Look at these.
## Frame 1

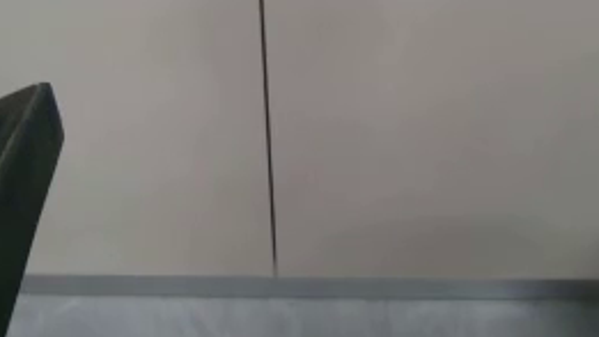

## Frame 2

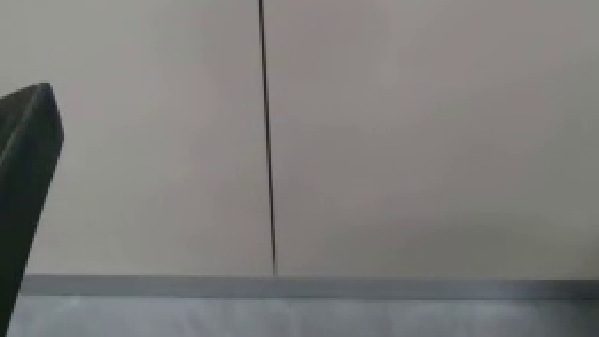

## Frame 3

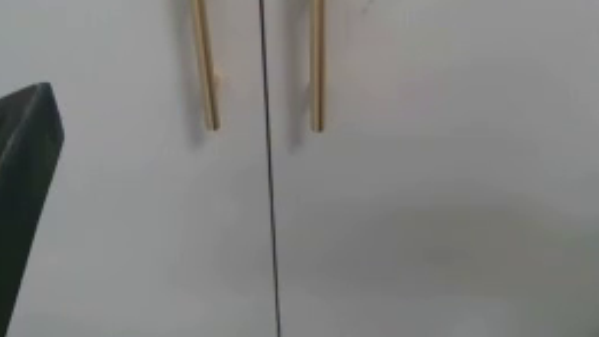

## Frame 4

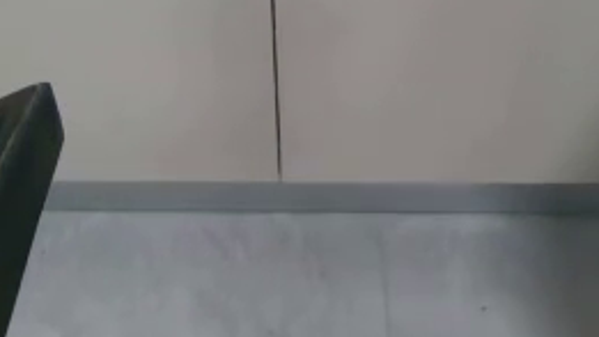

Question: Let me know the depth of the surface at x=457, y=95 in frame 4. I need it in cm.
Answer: 76.9

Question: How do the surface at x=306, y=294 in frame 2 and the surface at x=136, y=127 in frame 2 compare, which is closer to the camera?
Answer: surface at x=136, y=127 in frame 2

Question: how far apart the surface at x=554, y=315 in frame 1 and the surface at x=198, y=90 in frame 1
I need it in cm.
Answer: 51.3

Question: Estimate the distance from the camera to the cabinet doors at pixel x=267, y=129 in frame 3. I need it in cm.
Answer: 60.1

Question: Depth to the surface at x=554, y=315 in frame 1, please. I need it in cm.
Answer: 85.7

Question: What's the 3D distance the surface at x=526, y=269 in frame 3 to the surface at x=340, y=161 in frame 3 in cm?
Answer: 24.8

